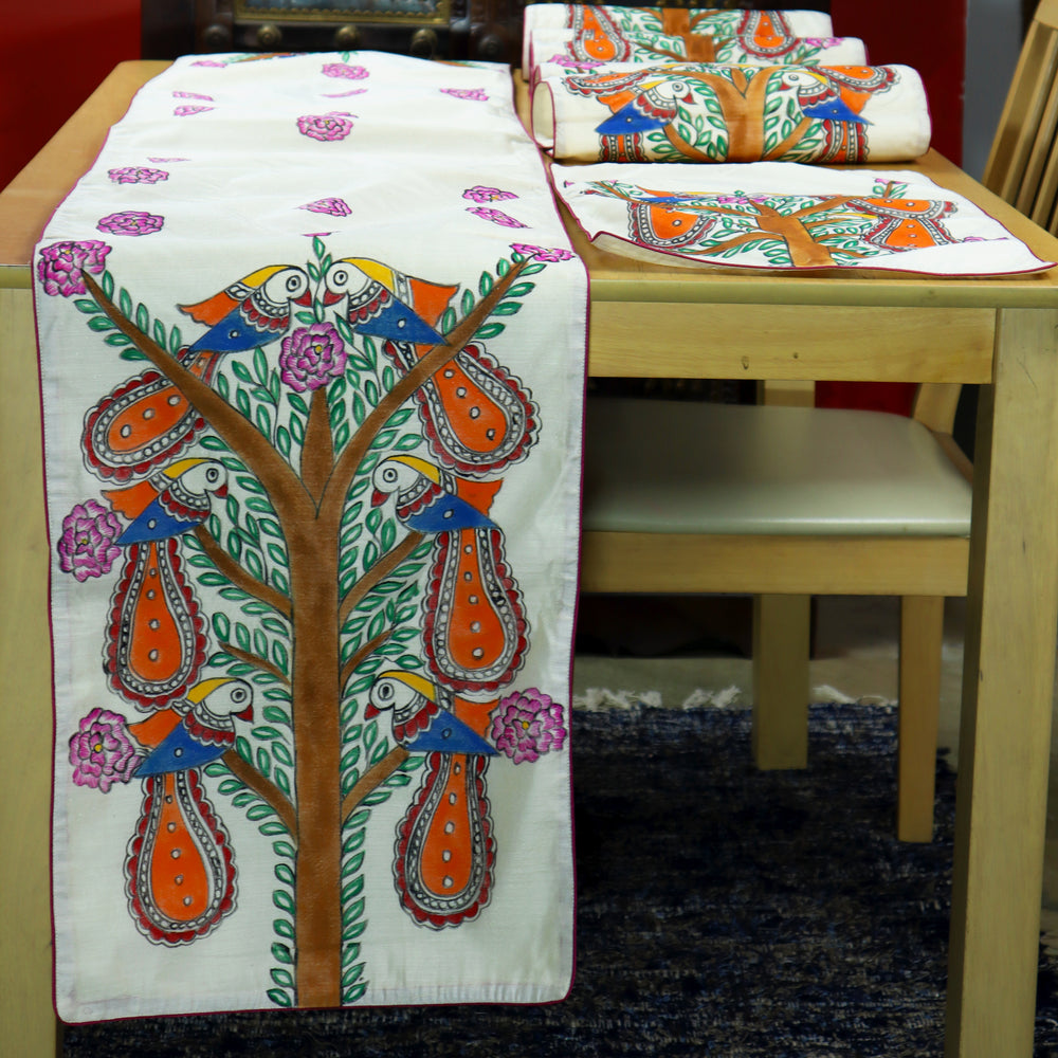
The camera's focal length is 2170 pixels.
I need the length of the rolled fabric bundle seen at [735, 114]. Report lengths in feet. Answer in a sentence.
=> I'd say 1.0 feet.
Which of the table apron and the rolled fabric bundle seen at [735, 114] is at the greater distance from the camera? Answer in a sentence.
=> It would be the rolled fabric bundle.
What's the length of the vector from the rolled fabric bundle seen at [735, 114] to the chair seat cushion seen at [764, 470], in feet? Tell me briefly.
=> Looks like 1.0 feet.
Depth reading at the chair seat cushion seen at [764, 470], in feet? Answer in a sentence.
=> The chair seat cushion seen at [764, 470] sits about 5.5 feet away.
